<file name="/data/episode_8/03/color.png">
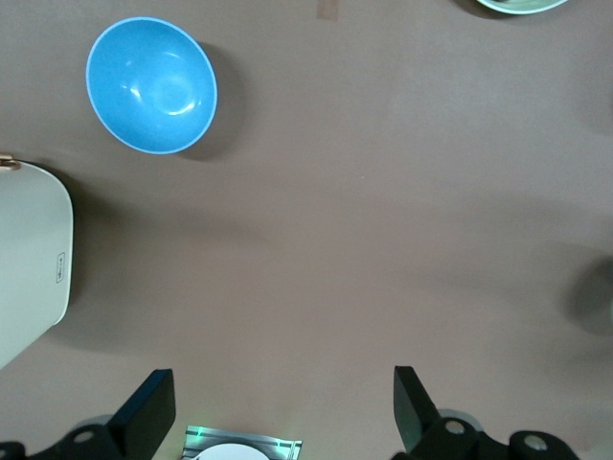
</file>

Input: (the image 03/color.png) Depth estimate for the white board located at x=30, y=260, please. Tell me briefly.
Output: I'd say 40.2 cm.
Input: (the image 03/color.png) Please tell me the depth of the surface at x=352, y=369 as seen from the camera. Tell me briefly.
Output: Somewhere near 58.1 cm.
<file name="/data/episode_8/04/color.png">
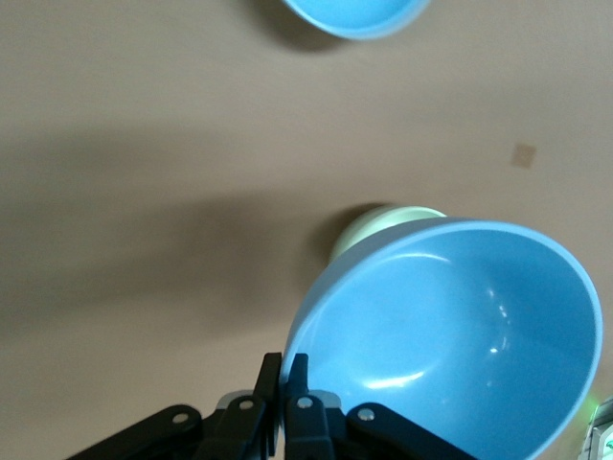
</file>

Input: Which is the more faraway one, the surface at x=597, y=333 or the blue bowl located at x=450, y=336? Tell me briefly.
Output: The blue bowl located at x=450, y=336 is the farther one.
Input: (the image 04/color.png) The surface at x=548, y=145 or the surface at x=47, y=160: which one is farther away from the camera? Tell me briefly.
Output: Farther: the surface at x=548, y=145
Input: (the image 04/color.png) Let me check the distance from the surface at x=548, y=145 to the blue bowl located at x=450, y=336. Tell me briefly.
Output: 34.6 cm or so.
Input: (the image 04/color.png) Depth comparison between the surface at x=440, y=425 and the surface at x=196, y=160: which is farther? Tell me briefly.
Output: The surface at x=196, y=160 is farther.
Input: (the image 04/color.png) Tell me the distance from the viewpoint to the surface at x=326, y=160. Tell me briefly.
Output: Roughly 34.1 cm from the viewpoint.
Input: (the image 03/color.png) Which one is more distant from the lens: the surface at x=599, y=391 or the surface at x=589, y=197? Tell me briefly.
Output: The surface at x=599, y=391 is deeper.
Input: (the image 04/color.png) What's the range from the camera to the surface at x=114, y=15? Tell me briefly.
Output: That's 25.6 cm.
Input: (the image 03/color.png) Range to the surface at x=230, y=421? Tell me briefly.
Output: 60.9 cm.
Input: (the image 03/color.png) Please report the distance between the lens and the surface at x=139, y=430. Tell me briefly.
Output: Looks like 11.9 cm.
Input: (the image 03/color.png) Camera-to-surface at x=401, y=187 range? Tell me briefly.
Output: Its depth is about 48.6 cm.
